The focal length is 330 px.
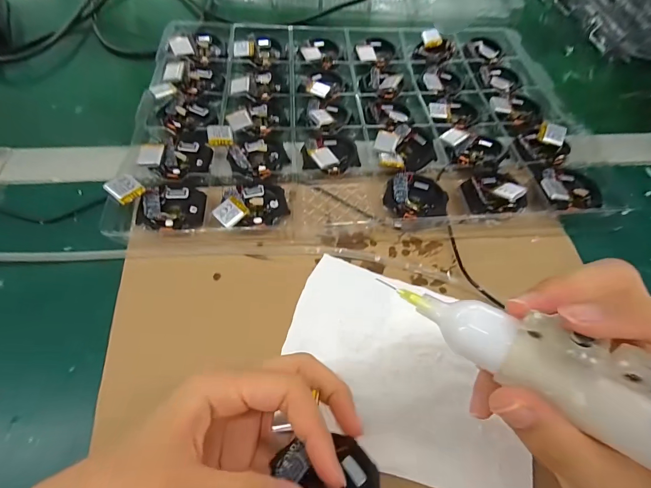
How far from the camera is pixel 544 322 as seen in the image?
11.9cm

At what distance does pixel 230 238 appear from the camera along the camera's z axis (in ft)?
0.874

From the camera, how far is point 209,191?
271 mm

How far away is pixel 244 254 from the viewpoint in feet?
0.868

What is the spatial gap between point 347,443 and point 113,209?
0.769 ft

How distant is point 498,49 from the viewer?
0.409 metres

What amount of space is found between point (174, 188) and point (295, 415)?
218 millimetres

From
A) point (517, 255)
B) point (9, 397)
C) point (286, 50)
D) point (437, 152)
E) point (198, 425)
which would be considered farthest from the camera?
point (286, 50)

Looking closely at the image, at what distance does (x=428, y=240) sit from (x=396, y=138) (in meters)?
0.106

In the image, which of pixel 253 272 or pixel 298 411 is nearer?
pixel 298 411

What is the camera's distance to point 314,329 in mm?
233

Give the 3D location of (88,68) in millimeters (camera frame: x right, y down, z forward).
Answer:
(-320, -236, 440)

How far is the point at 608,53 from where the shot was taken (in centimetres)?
42.5

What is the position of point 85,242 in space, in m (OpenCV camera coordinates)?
(-0.197, -0.001, 0.268)

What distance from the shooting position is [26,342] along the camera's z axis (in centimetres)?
22.8

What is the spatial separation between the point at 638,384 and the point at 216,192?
0.268 m

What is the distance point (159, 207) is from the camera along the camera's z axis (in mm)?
268

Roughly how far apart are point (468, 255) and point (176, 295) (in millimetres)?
233

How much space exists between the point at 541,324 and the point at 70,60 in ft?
1.892

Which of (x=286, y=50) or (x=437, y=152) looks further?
(x=286, y=50)

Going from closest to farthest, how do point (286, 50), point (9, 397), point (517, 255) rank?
1. point (9, 397)
2. point (517, 255)
3. point (286, 50)

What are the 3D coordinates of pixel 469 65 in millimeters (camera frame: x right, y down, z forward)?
(171, -210, 386)
